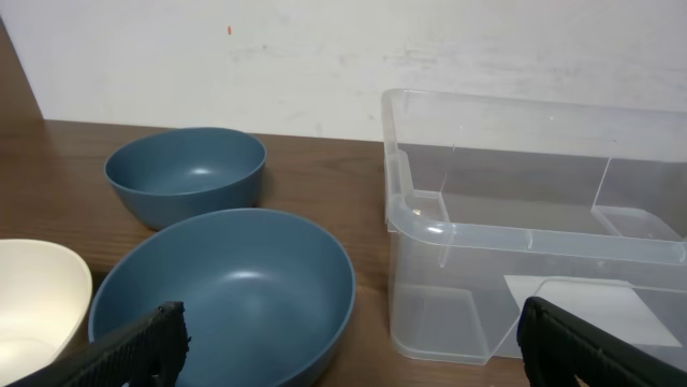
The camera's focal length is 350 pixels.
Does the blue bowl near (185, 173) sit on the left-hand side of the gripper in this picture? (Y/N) Y
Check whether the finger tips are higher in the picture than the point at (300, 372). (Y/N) Y
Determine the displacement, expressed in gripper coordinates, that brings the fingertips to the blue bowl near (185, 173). 21.4 cm left, 10.6 cm down, 35.5 cm forward
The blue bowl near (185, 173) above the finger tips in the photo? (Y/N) Y
